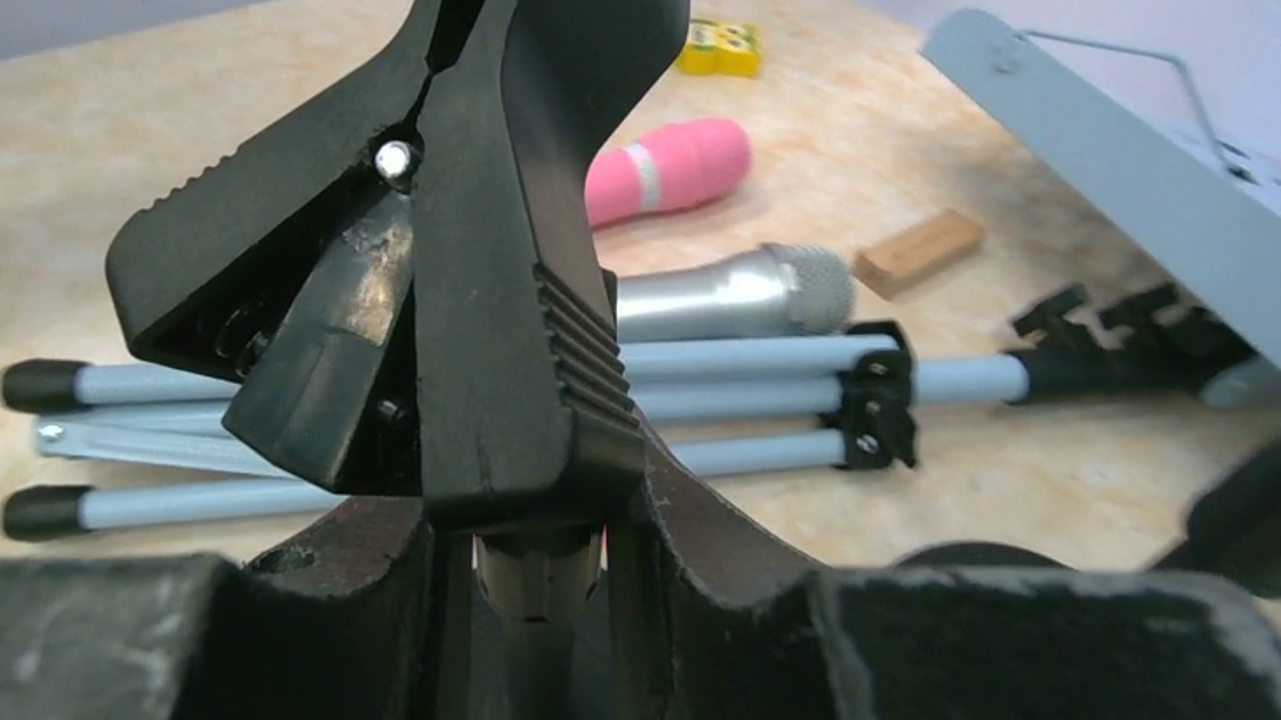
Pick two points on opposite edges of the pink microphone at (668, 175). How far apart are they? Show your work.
Real span ≈ 4.3 cm
Edges: (659, 130), (675, 211)
Span in the image = √((675 - 659)² + (211 - 130)²) = 83 px
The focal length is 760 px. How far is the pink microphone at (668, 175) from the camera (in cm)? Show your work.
Distance = focal length × real span / span in the image = 760 × 4.3 / 83 = 39.4 cm
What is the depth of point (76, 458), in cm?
26.4
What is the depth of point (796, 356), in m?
0.280
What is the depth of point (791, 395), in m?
0.290
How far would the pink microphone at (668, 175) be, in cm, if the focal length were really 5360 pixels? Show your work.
Distance = focal length × real span / span in the image = 5360 × 4.3 / 83 = 277.7 cm
